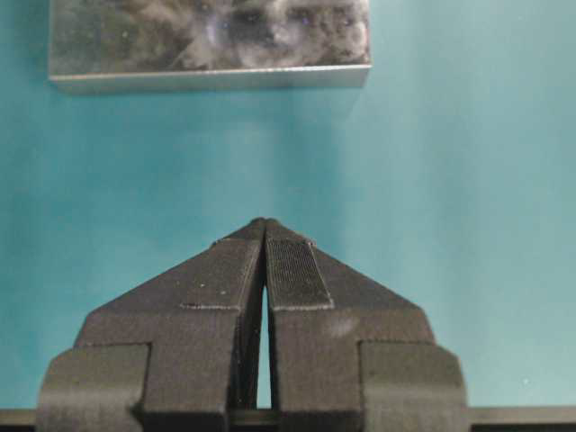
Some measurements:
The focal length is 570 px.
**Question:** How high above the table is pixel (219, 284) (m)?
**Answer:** around 0.18 meters

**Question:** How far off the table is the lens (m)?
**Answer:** around 0.27 meters

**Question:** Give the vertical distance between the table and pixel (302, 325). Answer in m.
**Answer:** around 0.20 meters

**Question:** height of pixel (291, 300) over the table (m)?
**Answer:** around 0.19 meters

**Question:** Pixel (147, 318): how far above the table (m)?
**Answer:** around 0.20 meters

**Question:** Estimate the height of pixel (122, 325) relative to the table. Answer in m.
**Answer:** around 0.20 meters

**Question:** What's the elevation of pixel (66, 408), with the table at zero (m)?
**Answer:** around 0.21 meters

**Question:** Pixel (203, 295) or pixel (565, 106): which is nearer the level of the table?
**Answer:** pixel (565, 106)

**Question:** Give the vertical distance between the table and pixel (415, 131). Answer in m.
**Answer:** around 0.00 meters

